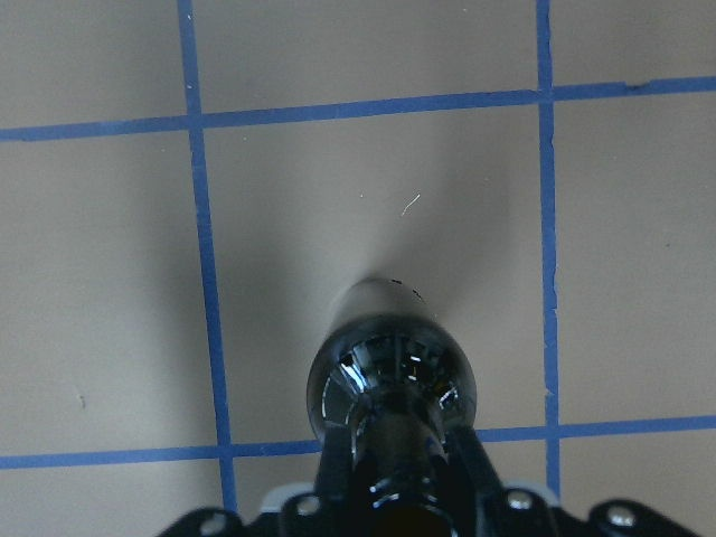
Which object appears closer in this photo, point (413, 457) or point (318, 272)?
point (413, 457)

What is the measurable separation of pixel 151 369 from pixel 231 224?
12.3cm

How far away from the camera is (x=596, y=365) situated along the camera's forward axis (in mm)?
372

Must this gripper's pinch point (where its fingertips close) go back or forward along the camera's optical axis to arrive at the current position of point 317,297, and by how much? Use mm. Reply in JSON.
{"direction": "forward", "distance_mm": 210}

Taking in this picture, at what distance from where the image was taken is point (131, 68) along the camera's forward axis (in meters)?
0.355

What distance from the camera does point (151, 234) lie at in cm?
36.7

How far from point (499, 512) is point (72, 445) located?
1.252ft

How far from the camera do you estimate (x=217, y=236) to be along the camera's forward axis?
367 mm

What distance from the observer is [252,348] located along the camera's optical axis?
1.231ft

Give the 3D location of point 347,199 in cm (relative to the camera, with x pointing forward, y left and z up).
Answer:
(36.2, 1.2, 4.6)

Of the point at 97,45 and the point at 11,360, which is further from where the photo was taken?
the point at 11,360

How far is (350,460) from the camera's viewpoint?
13.3 cm

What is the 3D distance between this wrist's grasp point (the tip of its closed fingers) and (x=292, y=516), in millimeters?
58

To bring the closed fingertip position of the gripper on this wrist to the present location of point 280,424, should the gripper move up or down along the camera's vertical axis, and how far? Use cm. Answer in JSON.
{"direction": "down", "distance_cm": 5.7}

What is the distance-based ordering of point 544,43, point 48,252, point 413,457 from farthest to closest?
point 48,252, point 544,43, point 413,457

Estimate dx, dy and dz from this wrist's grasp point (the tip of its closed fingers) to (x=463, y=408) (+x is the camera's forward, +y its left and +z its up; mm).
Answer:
(39, -27, 5)

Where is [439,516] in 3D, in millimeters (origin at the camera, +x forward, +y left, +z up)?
(113, -16, -55)

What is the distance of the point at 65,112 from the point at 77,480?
271 millimetres

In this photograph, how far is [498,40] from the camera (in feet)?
1.143

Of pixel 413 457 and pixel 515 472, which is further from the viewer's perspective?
pixel 515 472

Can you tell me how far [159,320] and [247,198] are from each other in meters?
0.110

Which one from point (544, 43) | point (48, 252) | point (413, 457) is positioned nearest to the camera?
point (413, 457)

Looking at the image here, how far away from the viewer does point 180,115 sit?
14.09 inches

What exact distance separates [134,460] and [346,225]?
0.777ft

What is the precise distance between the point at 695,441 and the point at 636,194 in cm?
18.7

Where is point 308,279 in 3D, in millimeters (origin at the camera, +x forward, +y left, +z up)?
(369, 40, -10)

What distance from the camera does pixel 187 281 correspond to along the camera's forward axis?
14.59 inches
